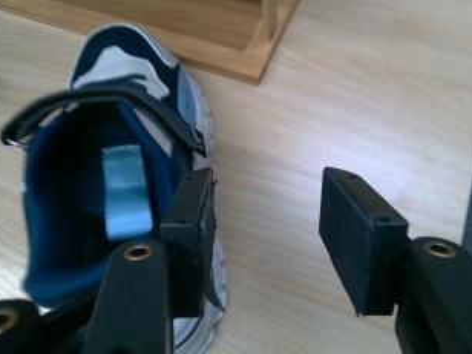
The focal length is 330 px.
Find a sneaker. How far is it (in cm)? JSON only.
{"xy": [112, 150], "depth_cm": 18.0}
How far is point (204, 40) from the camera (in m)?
0.27
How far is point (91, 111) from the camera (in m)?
0.17
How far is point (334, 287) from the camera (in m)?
0.20
